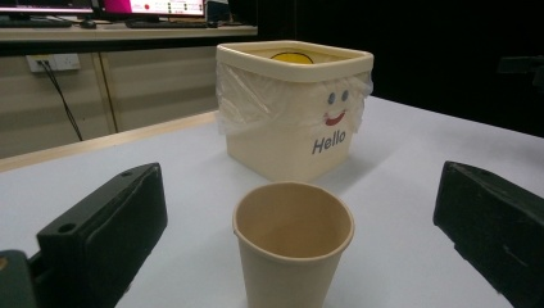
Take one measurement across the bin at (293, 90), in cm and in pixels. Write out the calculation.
Physical span ≈ 18.6 cm
Edge pixels: (219, 109), (363, 113)
Span in the image = √((363 - 219)² + (113 - 109)²) = 144 px
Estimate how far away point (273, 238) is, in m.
0.214
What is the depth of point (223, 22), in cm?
214.2
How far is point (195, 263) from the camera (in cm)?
23.2
